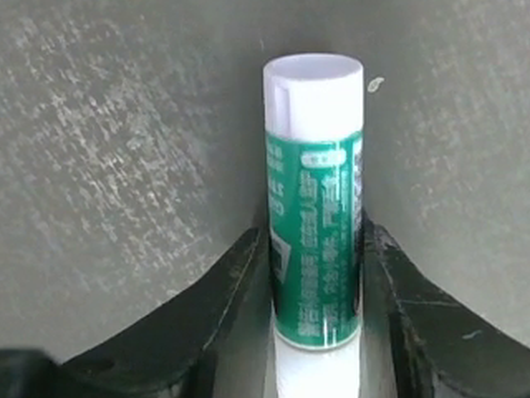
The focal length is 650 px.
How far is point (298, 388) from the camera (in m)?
0.145
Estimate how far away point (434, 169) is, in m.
0.145
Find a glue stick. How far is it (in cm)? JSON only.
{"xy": [313, 92], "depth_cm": 11.5}
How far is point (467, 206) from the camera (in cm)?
14.9
